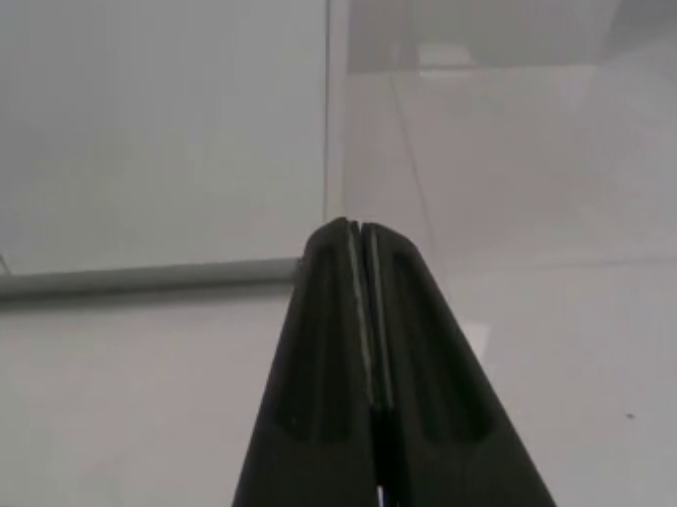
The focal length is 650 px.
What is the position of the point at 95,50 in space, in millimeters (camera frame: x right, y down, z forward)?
(-220, -184, 582)

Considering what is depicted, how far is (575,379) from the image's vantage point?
849mm

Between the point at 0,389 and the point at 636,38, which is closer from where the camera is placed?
the point at 0,389

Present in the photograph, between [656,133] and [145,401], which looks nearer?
[145,401]

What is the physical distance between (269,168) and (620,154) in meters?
0.709

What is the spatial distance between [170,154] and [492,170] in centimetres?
60.6

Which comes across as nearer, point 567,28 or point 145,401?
point 145,401

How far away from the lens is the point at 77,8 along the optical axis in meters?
0.551

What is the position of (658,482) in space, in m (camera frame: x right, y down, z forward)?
(0.373, 0.268, 0.765)

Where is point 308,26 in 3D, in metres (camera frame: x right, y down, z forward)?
(-0.027, -0.207, 0.596)

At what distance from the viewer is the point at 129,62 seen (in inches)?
23.38

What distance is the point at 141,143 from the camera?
664 mm

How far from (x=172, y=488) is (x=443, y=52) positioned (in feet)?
3.176

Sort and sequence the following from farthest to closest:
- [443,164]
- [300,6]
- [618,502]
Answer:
[443,164]
[618,502]
[300,6]

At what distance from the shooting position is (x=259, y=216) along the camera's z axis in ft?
2.544

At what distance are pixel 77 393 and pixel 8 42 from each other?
43.0 centimetres

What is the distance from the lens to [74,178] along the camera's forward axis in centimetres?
68.7

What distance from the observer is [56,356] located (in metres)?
0.827

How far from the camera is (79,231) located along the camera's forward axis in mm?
751

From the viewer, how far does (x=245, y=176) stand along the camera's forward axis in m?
0.720

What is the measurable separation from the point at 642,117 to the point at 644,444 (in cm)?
66.3

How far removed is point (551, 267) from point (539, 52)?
0.570 m

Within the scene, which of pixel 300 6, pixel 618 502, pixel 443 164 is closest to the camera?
pixel 300 6
